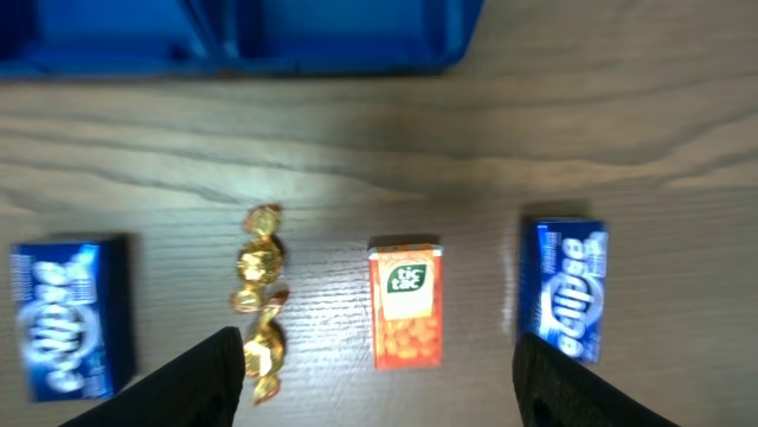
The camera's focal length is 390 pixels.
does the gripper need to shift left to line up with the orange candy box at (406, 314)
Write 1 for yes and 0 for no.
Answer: 0
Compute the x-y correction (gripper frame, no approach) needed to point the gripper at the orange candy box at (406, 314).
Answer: It's 13 millimeters right and 61 millimeters down in the gripper's frame.
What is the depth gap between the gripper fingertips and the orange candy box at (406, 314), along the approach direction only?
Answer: Around 86 millimeters to go.
